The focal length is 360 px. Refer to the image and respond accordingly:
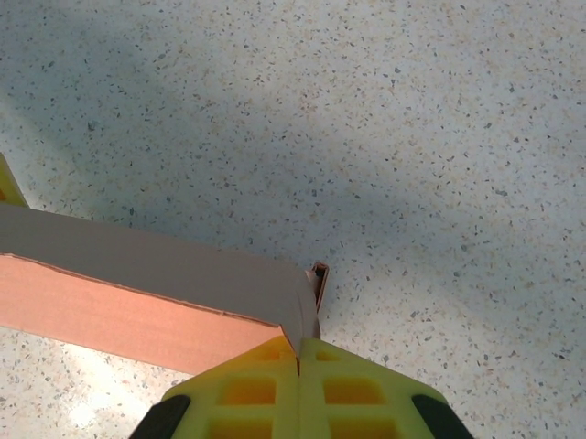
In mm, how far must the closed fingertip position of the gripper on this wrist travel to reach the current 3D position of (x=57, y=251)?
80

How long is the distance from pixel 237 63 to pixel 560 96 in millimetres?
224

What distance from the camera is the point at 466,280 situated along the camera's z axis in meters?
0.220

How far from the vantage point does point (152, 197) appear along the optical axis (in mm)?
243

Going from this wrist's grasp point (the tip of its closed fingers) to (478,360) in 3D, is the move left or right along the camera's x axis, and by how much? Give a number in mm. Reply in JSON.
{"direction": "right", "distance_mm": 108}

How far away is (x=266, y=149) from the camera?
245 millimetres

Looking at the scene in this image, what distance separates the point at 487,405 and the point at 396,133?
176 mm

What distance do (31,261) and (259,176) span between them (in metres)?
0.153

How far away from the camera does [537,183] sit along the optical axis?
0.752ft

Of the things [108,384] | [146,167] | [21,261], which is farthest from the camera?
[146,167]

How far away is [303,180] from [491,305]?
0.140 m

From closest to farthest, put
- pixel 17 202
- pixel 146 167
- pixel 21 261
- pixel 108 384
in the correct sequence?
pixel 21 261
pixel 17 202
pixel 108 384
pixel 146 167

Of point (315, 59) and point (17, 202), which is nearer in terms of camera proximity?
point (17, 202)

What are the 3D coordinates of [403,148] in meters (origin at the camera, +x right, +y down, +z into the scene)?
(0.073, -0.050, 0.239)

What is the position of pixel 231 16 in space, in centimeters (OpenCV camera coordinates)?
(-4.7, -15.5, 26.6)

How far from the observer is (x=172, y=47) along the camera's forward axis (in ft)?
0.867

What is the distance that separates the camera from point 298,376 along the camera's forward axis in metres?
0.071

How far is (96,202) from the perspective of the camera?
245 millimetres

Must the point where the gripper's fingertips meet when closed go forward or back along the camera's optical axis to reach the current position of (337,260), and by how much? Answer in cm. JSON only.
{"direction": "forward", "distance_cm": 13.5}

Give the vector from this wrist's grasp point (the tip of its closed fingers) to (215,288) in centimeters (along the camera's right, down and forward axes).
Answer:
(-2.4, -1.6, 0.9)

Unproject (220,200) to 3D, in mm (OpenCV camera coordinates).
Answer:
(-49, -15, 240)

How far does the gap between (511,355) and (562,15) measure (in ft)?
0.776

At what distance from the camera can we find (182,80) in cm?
25.9

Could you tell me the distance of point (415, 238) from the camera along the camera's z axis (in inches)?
8.95

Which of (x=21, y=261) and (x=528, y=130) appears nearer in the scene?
(x=21, y=261)

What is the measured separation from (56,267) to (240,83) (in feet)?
0.631

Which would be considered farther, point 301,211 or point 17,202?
point 301,211
